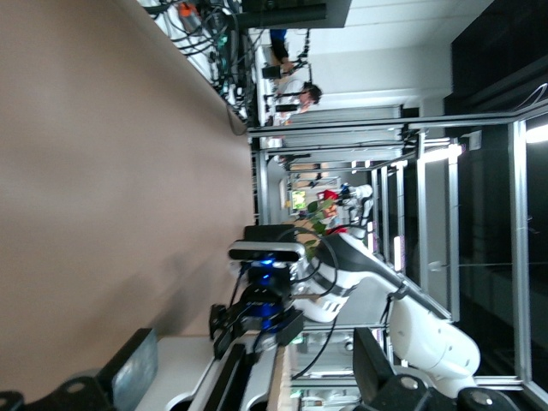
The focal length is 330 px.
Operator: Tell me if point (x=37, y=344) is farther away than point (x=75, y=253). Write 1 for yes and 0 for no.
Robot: 0
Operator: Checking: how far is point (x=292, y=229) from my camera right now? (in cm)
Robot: ~59.8 centimetres.
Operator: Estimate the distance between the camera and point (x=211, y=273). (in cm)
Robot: ~86.3 centimetres.
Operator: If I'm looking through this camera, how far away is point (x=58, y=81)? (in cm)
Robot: ~33.8 centimetres.
